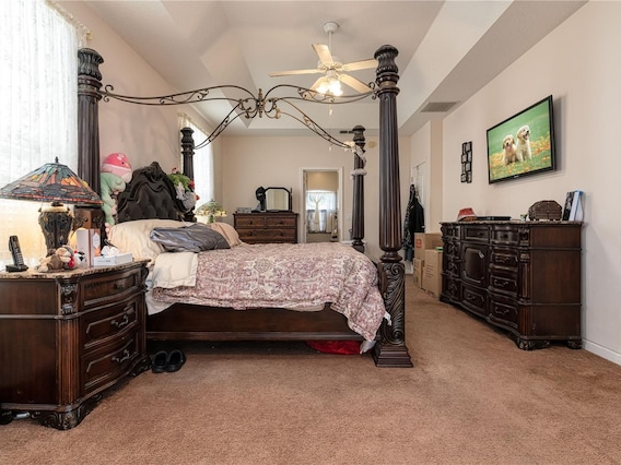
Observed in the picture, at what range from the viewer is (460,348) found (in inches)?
108

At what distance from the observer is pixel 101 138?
9.25 feet

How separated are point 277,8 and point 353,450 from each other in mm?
3805

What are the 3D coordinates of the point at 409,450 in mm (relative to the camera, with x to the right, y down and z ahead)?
(441, 972, 1481)

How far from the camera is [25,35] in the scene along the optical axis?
2000mm

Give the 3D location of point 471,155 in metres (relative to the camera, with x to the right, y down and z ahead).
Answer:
(2.25, -1.08, 4.65)

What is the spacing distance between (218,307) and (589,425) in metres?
2.27

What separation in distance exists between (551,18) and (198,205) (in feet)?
15.3

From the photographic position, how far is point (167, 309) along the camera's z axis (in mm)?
2498

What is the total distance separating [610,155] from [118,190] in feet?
12.7

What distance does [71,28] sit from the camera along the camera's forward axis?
238cm

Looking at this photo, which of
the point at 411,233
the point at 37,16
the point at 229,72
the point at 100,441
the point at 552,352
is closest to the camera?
the point at 100,441

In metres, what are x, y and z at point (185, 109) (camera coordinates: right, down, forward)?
(-1.77, -1.74, 4.69)

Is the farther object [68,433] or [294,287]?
[294,287]

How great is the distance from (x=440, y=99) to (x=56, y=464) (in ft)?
17.2

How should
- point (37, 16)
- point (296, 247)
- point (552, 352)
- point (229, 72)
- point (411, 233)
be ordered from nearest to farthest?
point (37, 16) → point (552, 352) → point (296, 247) → point (229, 72) → point (411, 233)

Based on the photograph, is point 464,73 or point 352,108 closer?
point 464,73

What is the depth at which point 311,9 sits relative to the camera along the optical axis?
3397mm

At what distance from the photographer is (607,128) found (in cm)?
251

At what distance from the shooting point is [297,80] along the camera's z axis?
5.19 metres

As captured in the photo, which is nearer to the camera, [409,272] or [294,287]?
[294,287]

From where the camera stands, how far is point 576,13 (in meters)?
2.74

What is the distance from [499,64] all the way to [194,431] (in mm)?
4396
